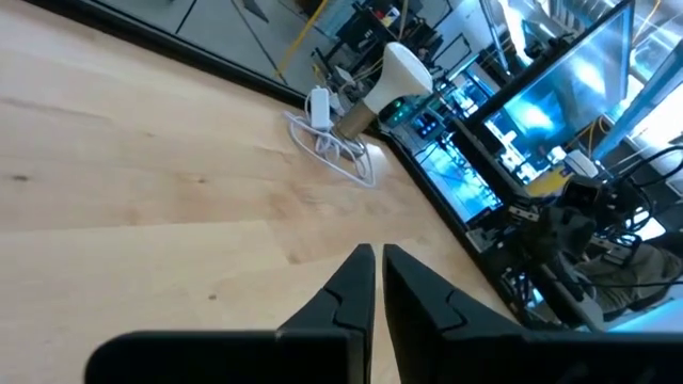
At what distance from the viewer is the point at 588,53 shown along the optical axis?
1.043 meters

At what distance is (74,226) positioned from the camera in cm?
18.6

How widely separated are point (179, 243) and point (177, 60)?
0.794 ft

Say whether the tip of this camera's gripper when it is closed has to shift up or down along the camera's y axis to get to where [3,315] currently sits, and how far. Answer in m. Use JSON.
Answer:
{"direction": "down", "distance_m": 0.031}

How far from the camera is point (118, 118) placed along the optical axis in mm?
261

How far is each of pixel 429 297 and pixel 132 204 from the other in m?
0.216

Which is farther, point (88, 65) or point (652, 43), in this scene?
point (652, 43)

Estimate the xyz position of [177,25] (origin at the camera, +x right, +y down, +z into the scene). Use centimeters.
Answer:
(-110.9, -112.9, 227.1)

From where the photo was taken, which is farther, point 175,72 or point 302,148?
point 302,148

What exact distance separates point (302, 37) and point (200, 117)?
4.141m

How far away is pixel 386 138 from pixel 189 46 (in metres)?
0.541

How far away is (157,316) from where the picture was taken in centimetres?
18.7

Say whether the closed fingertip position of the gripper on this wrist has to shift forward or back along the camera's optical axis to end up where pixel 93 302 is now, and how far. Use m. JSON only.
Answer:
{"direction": "forward", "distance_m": 0.060}

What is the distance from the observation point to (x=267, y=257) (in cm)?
28.0

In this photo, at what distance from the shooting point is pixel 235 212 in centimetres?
28.7

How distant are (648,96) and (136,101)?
4.054 metres

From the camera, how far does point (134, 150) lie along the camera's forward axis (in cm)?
25.1

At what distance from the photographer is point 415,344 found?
73 mm

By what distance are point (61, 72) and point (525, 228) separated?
2.080ft

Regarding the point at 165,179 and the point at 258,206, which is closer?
the point at 165,179

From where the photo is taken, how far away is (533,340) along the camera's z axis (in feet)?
0.115

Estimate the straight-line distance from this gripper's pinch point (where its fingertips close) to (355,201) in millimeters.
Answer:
371

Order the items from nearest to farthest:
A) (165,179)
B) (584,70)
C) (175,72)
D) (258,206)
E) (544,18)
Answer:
(165,179)
(258,206)
(175,72)
(584,70)
(544,18)

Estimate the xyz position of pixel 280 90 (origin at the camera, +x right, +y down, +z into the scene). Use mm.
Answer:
(-95, -154, 507)

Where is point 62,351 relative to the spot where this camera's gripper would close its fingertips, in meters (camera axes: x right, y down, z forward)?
(-0.133, 0.049, 0.039)

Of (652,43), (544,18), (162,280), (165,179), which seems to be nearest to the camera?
(162,280)

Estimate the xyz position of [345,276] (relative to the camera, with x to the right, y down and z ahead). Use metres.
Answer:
(0.000, 0.019, 0.081)
